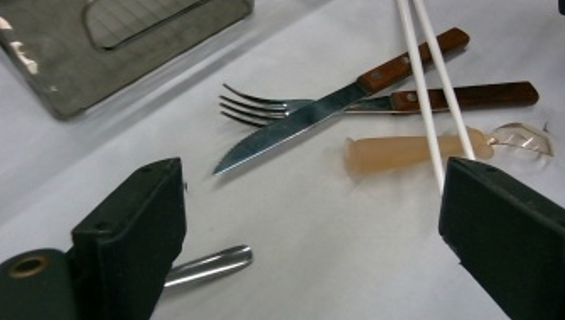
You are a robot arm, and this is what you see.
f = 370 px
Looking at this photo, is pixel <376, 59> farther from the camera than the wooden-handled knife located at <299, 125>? yes
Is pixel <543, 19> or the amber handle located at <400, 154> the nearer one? the amber handle located at <400, 154>
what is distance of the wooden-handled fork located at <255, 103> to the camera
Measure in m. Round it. approx. 0.22 m
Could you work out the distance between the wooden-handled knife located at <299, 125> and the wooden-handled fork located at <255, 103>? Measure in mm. approx. 31 mm
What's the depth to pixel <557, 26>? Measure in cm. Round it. approx. 29 cm
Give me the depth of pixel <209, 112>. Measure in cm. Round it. approx. 21 cm
